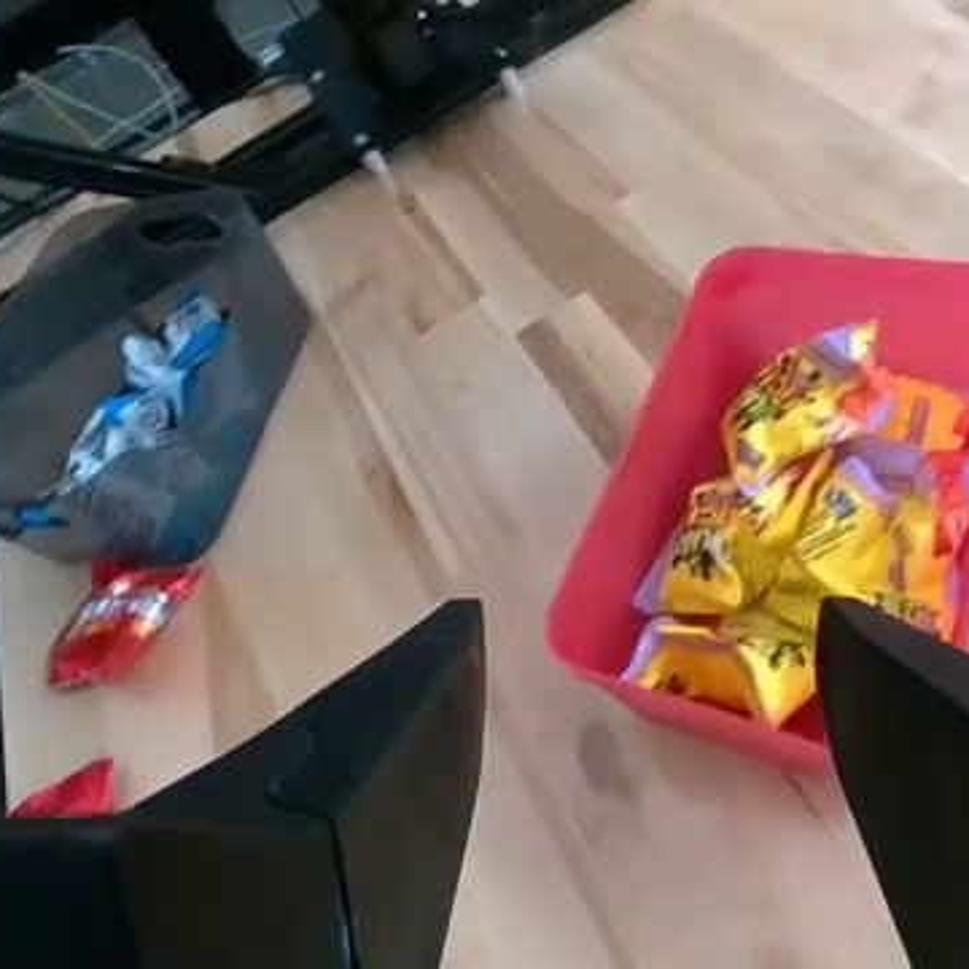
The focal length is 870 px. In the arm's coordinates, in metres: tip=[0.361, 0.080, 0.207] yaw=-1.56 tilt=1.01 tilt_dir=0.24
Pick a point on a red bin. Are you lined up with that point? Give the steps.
Red bin: at (956, 310)
Going straight down, the gripper lands at: (843, 909)
Error right in the image ≈ 0.078 m
Error up in the image ≈ 0.192 m
Image right, in the arm's axes = (cos(yaw), sin(yaw)) = (cos(-1.56), sin(-1.56)) = (0.011, -1.000)
Image up, in the arm's axes = (-sin(yaw), cos(yaw)) = (1.000, 0.011)
Move = error right × image right + error up × image up = 0.078 × (0.011, -1.000) + 0.192 × (1.000, 0.011) = (0.193, -0.076) m
Goal = tip + move = (0.361, 0.080) + (0.193, -0.076) = (0.554, 0.004) m
Length of the move = √(0.193² + (-0.076)²) = 0.207 m
Lined up (within 0.02 m)? 0.207 ≥ 0.02, so no
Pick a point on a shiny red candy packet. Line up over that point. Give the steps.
Shiny red candy packet: at (119, 620)
Going straight down, the gripper lands at: (843, 909)
Error right in the image ≈ -0.309 m
Error up in the image ≈ 0.135 m
Image right, in the arm's axes = (cos(yaw), sin(yaw)) = (cos(-1.56), sin(-1.56)) = (0.011, -1.000)
Image up, in the arm's axes = (-sin(yaw), cos(yaw)) = (1.000, 0.011)
Move = error right × image right + error up × image up = -0.309 × (0.011, -1.000) + 0.135 × (1.000, 0.011) = (0.132, 0.310) m
Goal = tip + move = (0.361, 0.080) + (0.132, 0.310) = (0.493, 0.390) m
Length of the move = √(0.132² + 0.310²) = 0.337 m
Lined up before the move (within 0.02 m)? 0.337 ≥ 0.02, so no
